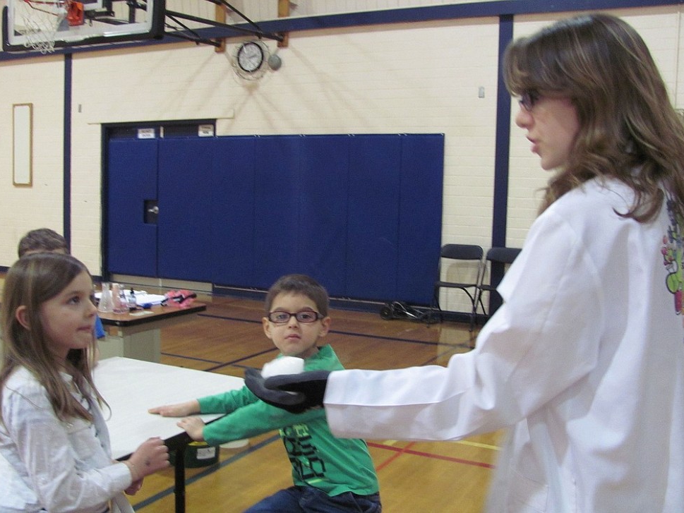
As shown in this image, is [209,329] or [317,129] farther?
[317,129]

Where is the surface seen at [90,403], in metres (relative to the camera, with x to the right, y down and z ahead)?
(-0.61, 0.36, 1.64)

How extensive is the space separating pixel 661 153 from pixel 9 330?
55.2 inches

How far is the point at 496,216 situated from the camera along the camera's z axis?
25.0 feet

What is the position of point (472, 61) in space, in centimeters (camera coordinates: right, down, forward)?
(149, -223, 766)

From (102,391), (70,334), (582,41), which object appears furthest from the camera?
(102,391)

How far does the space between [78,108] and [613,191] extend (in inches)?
423

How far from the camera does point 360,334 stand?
22.8ft

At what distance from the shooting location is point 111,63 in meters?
10.1

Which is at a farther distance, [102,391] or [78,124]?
[78,124]

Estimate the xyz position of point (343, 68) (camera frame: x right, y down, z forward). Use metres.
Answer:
(0.02, -2.34, 8.37)

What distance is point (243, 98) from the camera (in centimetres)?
907

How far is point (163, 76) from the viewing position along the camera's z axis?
31.7ft

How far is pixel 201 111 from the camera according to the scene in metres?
9.37

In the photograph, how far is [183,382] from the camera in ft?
7.79

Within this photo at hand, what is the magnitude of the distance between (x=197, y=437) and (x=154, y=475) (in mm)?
1698

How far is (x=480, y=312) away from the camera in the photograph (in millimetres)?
7761

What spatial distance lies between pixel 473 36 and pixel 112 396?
6577mm

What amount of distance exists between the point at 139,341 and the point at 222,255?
5510 mm

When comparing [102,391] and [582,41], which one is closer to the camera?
[582,41]

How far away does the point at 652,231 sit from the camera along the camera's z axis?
971 mm

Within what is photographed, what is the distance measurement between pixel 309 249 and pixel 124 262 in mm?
3187

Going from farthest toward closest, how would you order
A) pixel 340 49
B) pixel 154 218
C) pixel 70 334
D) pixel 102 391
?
pixel 154 218 > pixel 340 49 > pixel 102 391 > pixel 70 334
